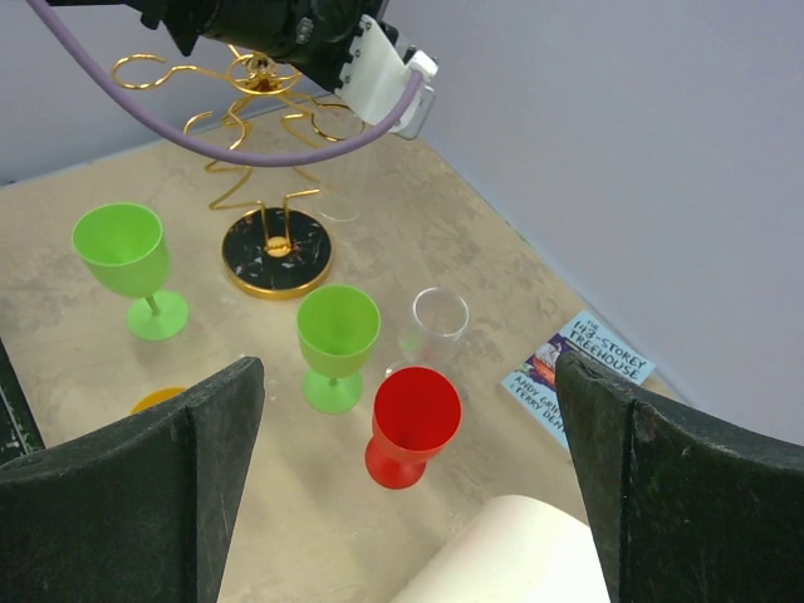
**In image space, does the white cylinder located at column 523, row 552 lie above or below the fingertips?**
below

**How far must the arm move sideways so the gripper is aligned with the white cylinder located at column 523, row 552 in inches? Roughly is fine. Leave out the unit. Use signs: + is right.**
3

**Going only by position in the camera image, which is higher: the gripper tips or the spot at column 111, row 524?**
the gripper tips

